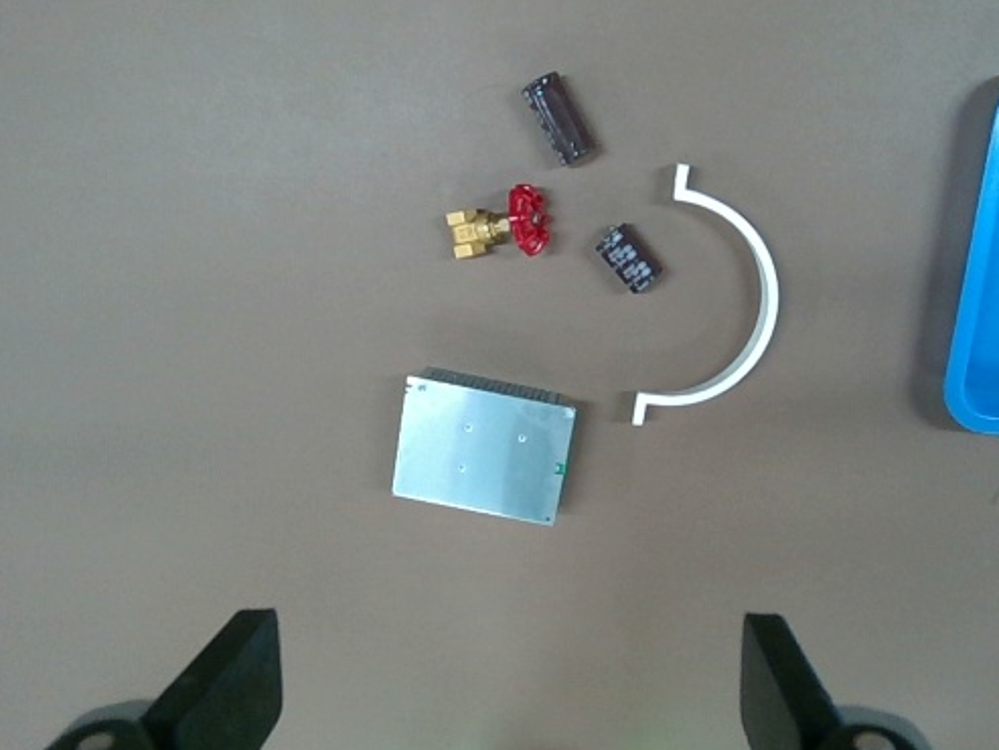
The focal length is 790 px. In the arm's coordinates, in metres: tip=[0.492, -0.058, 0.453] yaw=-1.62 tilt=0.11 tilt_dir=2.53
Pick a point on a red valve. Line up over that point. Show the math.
Red valve: pixel (527, 219)
Going straight down, the gripper lands at: (582, 330)
Error right in the image: about -0.036 m
Error up in the image: about 0.086 m
Image right, in the arm's axes = (cos(yaw), sin(yaw)) = (cos(-1.62), sin(-1.62)) = (-0.049, -0.999)
Image up, in the arm's axes = (-sin(yaw), cos(yaw)) = (0.999, -0.049)
Move = error right * image right + error up * image up = -0.036 * (-0.049, -0.999) + 0.086 * (0.999, -0.049) = (0.088, 0.032) m
Target = tip + move = (0.492, -0.058) + (0.088, 0.032) = (0.580, -0.026) m
Distance to move = sqrt(0.088^2 + 0.032^2) = 0.094 m
Lined up before moving (within 0.02 m)? 0.094 >= 0.02, so no
